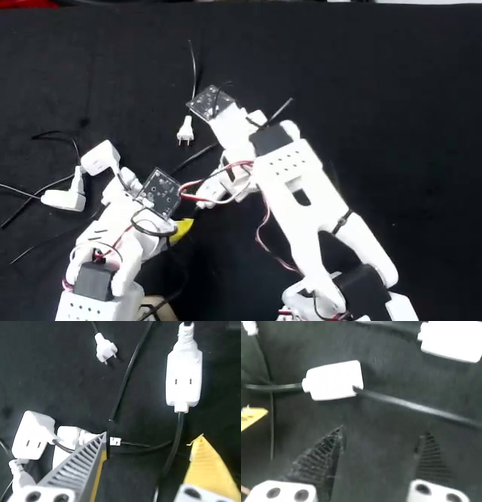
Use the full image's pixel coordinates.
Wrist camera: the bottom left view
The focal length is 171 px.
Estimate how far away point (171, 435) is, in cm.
16.2
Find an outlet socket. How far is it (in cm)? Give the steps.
Pixel: (183, 377)
Opposite edges: (183, 402), (184, 356)
Size in pixels = sqrt((184 - 183)^2 + (402 - 356)^2) = 46 px
Actual size ≈ 4.0 cm
Depth = focal length * actual size / size in pixels = 171 * 4.0 / 46 = 14.9 cm
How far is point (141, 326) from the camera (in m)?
0.210
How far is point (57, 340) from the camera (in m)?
0.247
